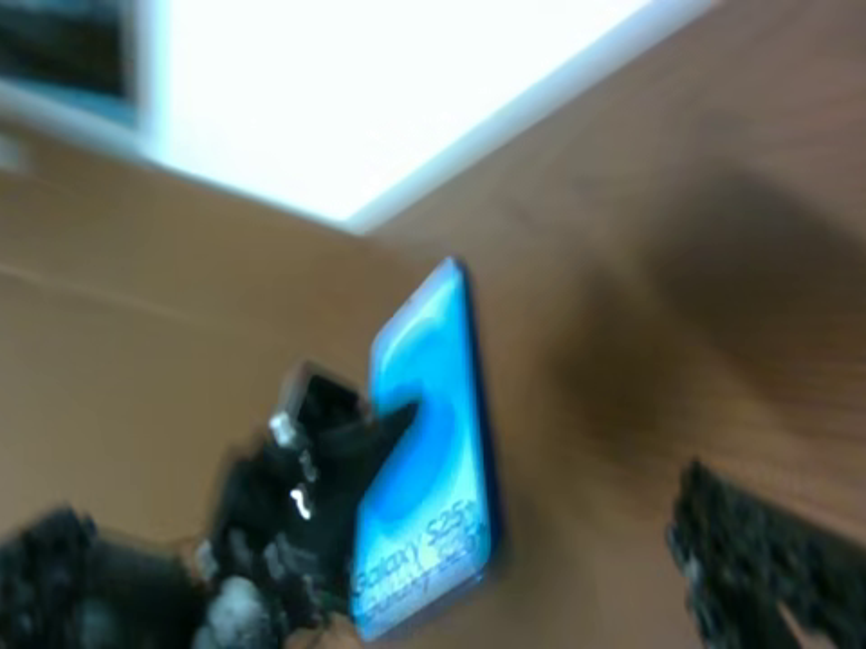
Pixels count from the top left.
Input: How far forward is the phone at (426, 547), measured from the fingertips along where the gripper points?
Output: 7.0 centimetres
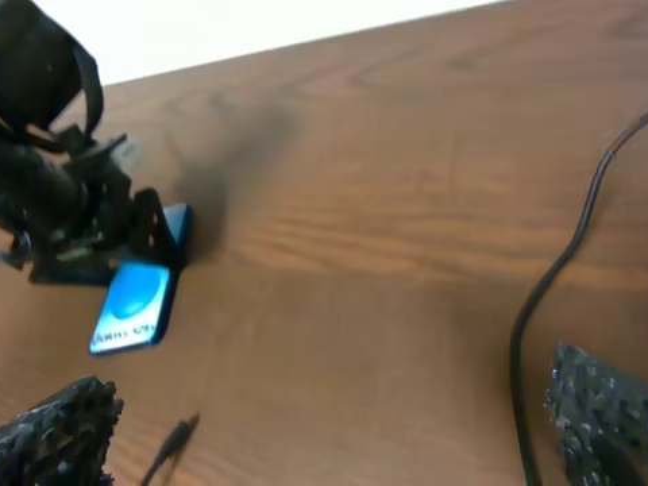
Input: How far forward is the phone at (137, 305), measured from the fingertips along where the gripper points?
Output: 24.6 centimetres
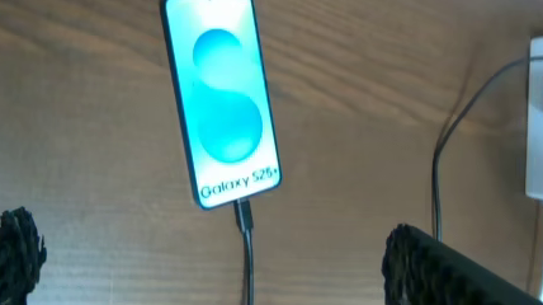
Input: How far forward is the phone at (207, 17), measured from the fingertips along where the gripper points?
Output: 23.0 centimetres
